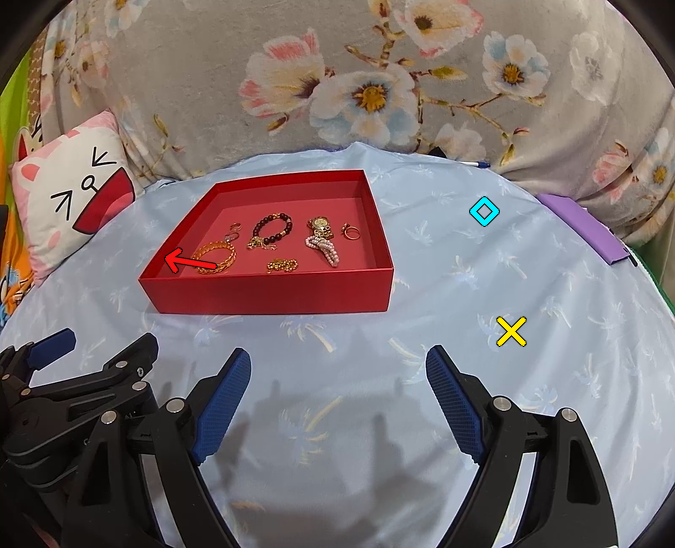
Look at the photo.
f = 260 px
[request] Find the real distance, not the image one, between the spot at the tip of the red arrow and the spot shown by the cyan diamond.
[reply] ~46.0 cm
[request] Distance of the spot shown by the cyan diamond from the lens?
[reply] ~37.3 cm
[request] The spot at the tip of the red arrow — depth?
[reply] ~25.1 cm
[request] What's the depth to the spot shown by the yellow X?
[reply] ~20.6 cm
